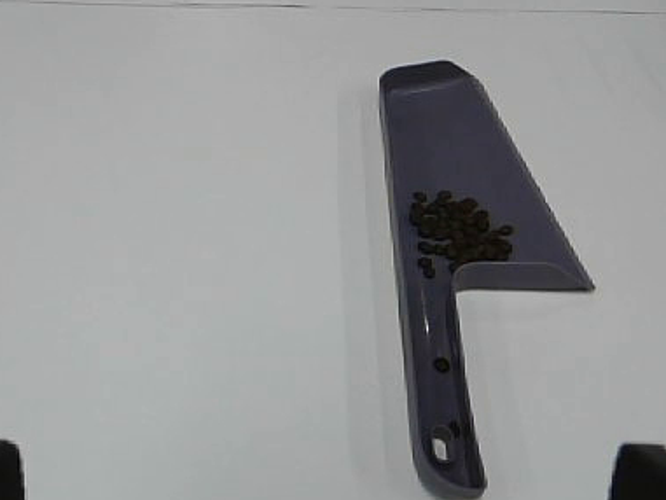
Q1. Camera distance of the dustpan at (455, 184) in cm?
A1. About 55.1 cm.

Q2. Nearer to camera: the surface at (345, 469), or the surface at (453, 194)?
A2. The surface at (345, 469).

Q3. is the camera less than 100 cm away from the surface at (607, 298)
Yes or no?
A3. Yes.

